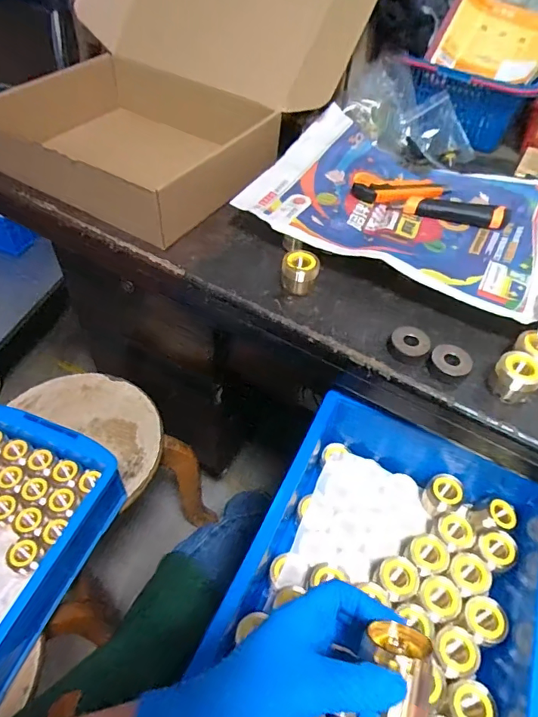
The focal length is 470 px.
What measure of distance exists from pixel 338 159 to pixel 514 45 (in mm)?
335

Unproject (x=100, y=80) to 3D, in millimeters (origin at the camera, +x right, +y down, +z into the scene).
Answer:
(-264, -435, 731)

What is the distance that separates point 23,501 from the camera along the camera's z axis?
0.620 metres

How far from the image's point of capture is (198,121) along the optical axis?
90.7cm

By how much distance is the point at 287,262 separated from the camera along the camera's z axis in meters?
0.522

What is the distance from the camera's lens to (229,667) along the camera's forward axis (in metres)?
0.281

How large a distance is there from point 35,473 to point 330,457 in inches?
15.97

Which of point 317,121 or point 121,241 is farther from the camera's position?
point 317,121

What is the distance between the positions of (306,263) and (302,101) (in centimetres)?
27.8

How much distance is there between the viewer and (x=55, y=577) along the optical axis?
0.571m

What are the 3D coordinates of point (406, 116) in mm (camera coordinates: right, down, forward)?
(220, -388, 750)

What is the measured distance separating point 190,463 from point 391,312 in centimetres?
50.9

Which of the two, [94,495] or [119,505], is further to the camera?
[119,505]

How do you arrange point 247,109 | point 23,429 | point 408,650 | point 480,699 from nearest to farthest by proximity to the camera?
point 408,650, point 480,699, point 23,429, point 247,109

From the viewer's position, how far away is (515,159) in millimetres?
766

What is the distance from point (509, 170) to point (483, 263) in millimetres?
284

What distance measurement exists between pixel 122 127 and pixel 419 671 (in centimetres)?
85.5

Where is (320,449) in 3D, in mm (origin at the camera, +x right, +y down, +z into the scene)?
(64, 112, 578)

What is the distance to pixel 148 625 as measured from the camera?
1.779 feet

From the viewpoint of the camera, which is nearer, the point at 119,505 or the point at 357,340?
the point at 357,340

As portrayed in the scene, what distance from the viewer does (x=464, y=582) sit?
0.481 m

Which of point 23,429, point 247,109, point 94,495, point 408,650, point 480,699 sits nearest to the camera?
point 408,650

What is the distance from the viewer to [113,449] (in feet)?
2.493
